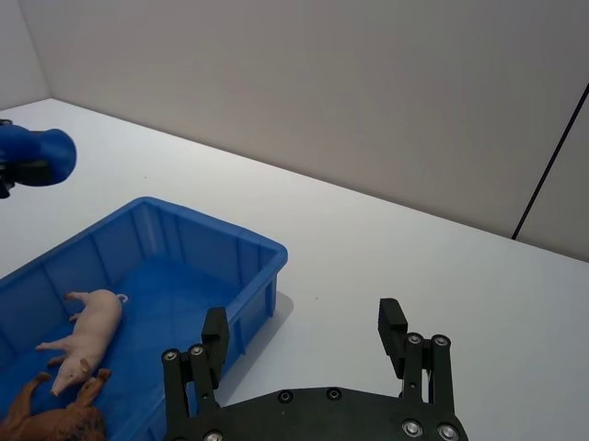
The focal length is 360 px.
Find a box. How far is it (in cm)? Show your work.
Position in the image: (261, 245)
Opposite edges: (106, 414), (161, 200)
Size in the image = √((161 − 106)² + (414 − 200)²) = 221 px
Physical size ≈ 19.4 cm
Depth = focal length × physical size ÷ size in the image = 360 × 19.4 ÷ 221 = 31.6 cm
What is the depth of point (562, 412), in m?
0.281
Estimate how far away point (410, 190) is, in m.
0.507
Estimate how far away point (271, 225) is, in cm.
46.5
